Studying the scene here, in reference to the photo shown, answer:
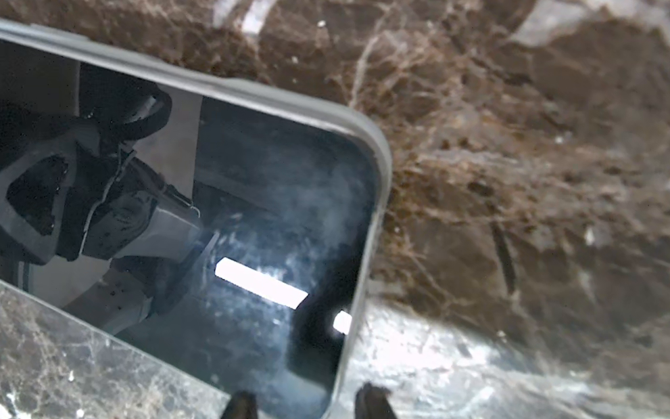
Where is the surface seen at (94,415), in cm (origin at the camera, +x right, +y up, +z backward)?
(-8.4, -6.6, -16.1)

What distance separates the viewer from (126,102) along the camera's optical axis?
105 millimetres

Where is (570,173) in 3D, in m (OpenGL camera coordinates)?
(0.050, 0.008, -0.099)

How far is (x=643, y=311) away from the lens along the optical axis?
104 mm

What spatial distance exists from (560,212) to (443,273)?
2.9cm

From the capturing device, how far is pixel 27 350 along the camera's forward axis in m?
0.161

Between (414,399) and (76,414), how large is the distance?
0.393 ft

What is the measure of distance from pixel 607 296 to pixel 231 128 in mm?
89

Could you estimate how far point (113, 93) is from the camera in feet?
0.345

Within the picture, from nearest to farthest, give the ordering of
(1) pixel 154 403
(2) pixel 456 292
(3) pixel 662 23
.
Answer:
(3) pixel 662 23
(2) pixel 456 292
(1) pixel 154 403

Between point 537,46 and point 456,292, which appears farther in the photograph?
point 456,292

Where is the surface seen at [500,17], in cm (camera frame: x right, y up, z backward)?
(3.4, 3.8, -9.3)

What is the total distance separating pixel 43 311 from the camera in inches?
6.03

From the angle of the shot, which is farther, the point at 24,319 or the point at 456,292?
the point at 24,319

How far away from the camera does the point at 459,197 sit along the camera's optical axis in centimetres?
10.7

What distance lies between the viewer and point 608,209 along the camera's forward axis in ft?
0.327

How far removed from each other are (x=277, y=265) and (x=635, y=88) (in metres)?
0.083

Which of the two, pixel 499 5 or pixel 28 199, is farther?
pixel 28 199

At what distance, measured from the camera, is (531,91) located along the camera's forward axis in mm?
96

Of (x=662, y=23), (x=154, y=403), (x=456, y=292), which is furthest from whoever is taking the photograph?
(x=154, y=403)

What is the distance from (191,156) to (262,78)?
0.082 ft

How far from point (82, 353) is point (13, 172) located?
6.3cm

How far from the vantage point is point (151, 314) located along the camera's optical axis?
12.4cm
